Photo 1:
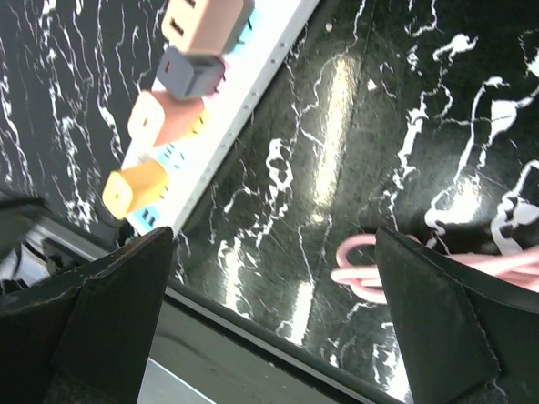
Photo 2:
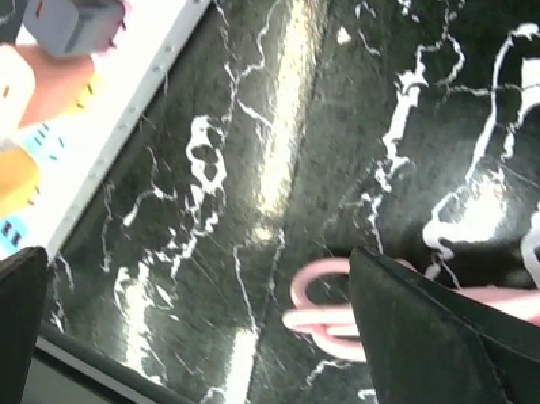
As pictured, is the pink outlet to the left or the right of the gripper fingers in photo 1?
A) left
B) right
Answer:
A
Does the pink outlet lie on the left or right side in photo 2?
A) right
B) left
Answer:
B
